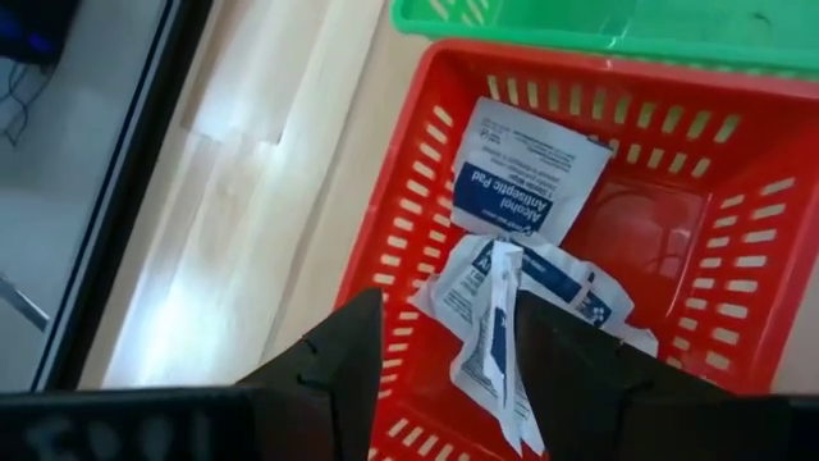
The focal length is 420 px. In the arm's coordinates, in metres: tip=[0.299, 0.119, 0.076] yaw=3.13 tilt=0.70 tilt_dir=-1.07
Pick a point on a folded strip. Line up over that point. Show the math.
Folded strip: pixel (497, 346)
Spot straight below the gripper: (487, 314)
Error right in the picture ≈ 0.004 m
Error up in the picture ≈ -0.011 m
Picture right, in the arm's axes = (cos(yaw), sin(yaw)) = (cos(3.13), sin(3.13)) = (-1.000, 0.012)
Picture up, in the arm's axes = (-sin(yaw), cos(yaw)) = (-0.012, -1.000)
Move = error right × picture right + error up × picture up = 0.004 × (-1.000, 0.012) + (-0.011) × (-0.012, -1.000) = (-0.004, 0.011) m
New position = tip + move = (0.299, 0.119) + (-0.004, 0.011) = (0.295, 0.130) m
Distance to move = √((-0.004)² + 0.011²) = 0.012 m
Lined up before the move (within 0.02 m)? 0.012 < 0.02, so yes
